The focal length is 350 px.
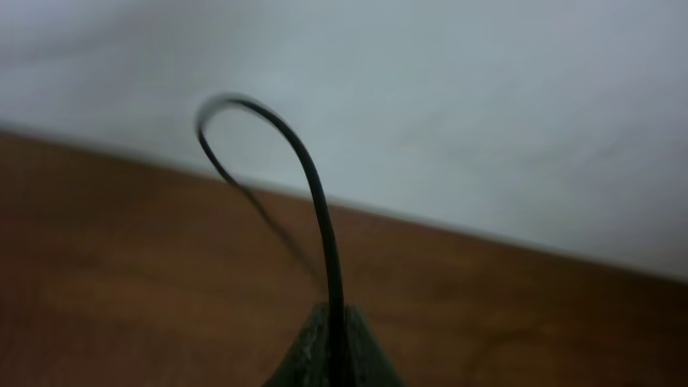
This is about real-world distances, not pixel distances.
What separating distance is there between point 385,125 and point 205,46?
13.7 centimetres

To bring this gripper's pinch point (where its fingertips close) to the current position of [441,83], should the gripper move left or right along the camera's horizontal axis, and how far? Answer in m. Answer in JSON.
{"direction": "right", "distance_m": 0.066}

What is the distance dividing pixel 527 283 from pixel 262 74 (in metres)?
0.337

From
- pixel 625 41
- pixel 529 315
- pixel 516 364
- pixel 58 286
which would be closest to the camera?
pixel 625 41

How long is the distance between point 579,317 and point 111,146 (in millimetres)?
519

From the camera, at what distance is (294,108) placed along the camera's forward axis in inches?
10.53

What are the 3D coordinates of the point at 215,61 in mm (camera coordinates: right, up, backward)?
(-86, 90, -239)

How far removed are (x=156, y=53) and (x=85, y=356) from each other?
9.24 inches

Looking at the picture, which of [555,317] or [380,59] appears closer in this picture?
[380,59]

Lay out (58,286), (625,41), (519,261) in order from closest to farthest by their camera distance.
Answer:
(625,41), (58,286), (519,261)

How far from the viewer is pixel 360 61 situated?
0.730ft

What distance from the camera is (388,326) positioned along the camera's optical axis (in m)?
0.321

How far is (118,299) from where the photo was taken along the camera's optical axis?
289mm

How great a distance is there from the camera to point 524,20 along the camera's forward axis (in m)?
0.184

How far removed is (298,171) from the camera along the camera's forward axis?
0.344 meters

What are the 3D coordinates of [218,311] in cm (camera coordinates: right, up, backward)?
(-10.5, -10.2, -30.0)

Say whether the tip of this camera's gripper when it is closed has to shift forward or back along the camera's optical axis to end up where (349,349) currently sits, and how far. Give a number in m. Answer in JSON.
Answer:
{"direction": "back", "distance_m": 0.028}

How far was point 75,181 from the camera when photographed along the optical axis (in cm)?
33.0

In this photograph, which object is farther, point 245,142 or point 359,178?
point 359,178

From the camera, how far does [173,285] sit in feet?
0.994

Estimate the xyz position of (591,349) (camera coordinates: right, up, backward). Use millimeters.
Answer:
(254, -160, -349)

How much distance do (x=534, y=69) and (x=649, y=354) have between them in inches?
13.83

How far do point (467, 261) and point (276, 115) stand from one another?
247mm

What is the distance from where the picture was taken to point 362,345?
67 mm

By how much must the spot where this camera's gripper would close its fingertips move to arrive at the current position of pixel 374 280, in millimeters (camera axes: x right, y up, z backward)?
(33, -51, -245)

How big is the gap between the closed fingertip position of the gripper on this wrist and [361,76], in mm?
178

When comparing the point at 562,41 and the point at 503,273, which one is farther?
the point at 503,273
